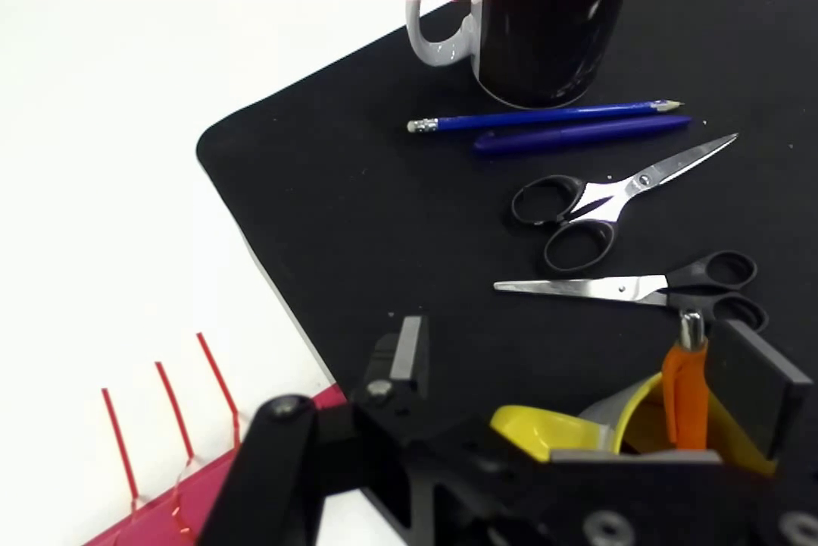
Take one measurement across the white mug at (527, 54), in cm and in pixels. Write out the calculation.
Real span ≈ 11.2 cm
Endpoints: (416, 54), (603, 54)
Span in pixels = 603 - 416 = 187 px
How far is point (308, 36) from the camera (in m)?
0.356
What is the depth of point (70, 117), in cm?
32.9
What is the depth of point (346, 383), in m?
0.268
